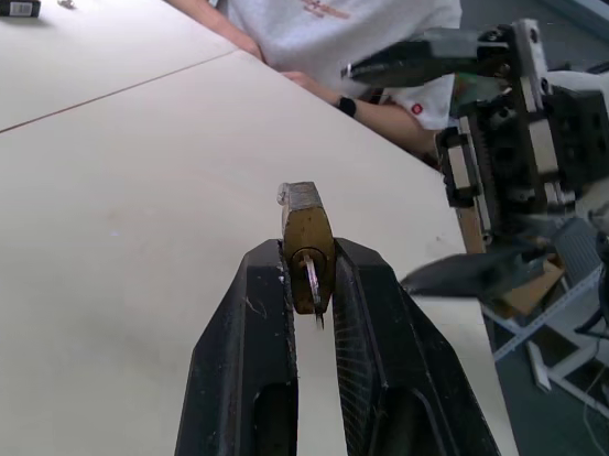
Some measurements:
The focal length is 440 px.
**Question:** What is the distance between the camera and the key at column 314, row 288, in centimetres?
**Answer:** 9.0

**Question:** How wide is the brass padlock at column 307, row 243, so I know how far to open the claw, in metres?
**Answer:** 0.011

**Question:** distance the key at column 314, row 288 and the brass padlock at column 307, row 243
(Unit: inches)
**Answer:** 0.4

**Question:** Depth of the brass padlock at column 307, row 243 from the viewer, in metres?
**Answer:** 0.095

